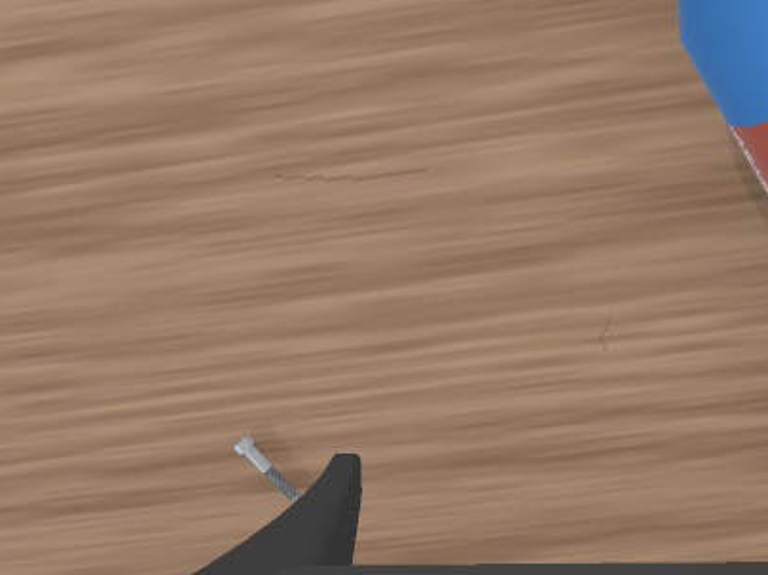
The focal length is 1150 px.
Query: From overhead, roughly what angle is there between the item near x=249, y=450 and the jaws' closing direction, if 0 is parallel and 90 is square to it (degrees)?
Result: 49 deg.
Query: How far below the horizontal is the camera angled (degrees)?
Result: 73 deg.
